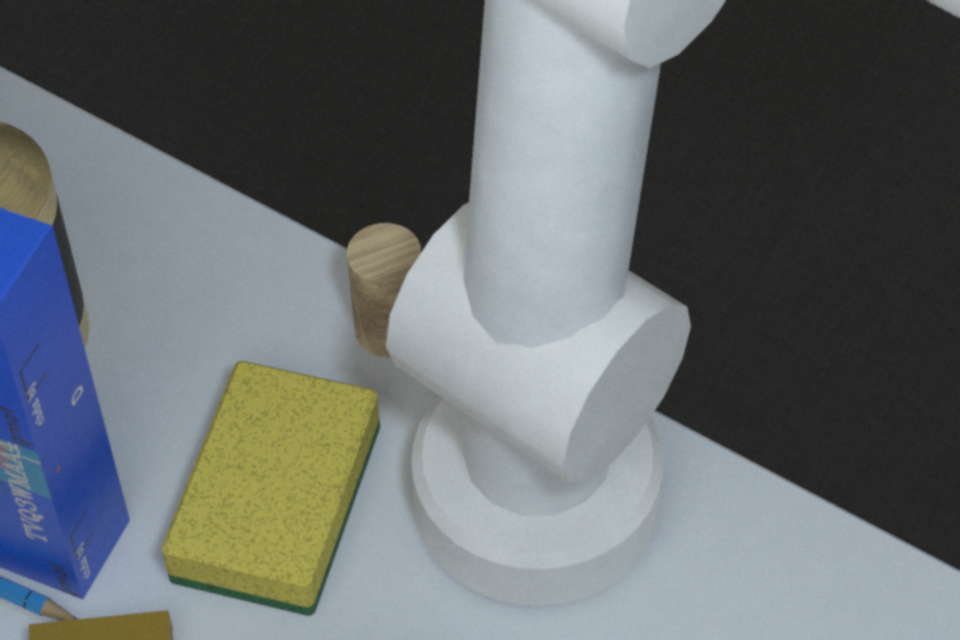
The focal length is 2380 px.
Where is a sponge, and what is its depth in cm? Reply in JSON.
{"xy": [272, 488], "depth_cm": 87.2}
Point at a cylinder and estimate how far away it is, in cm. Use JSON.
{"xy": [378, 279], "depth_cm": 89.5}
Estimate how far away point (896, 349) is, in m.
1.884
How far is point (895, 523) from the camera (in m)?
1.792
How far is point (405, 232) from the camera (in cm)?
90.8
